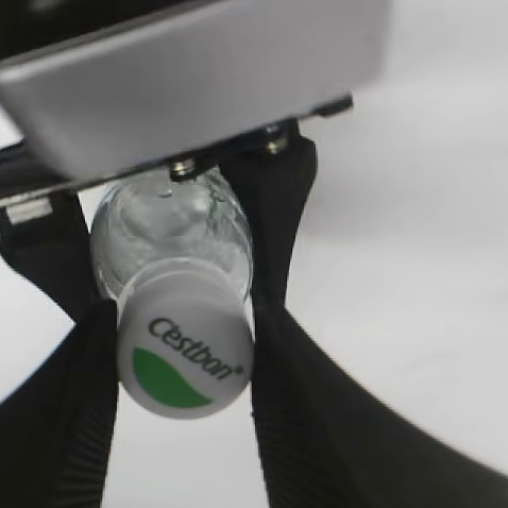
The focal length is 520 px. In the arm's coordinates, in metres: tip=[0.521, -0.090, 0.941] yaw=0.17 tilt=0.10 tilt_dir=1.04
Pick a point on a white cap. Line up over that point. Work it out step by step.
White cap: pixel (186, 354)
Where the gripper would land: (186, 342)
Offset right in the image: about -0.001 m
Offset up in the image: about 0.002 m
Image right, in the arm's axes = (cos(yaw), sin(yaw)) = (cos(0.17), sin(0.17)) = (0.986, 0.169)
Image up, in the arm's axes = (-sin(yaw), cos(yaw)) = (-0.169, 0.986)
Move = offset right * image right + offset up * image up = -0.001 * (0.986, 0.169) + 0.002 * (-0.169, 0.986) = (-0.001, 0.002) m
Goal = tip + move = (0.521, -0.090) + (-0.001, 0.002) = (0.520, -0.088) m
Distance to move = sqrt((-0.001)^2 + 0.002^2) = 0.002 m
Already lined up (within 0.02 m)? 0.002 < 0.02, so yes
